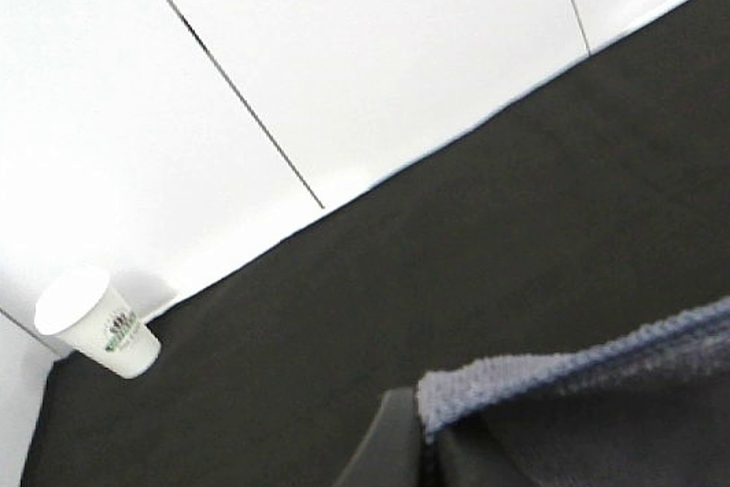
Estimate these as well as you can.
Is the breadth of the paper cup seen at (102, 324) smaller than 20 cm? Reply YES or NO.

YES

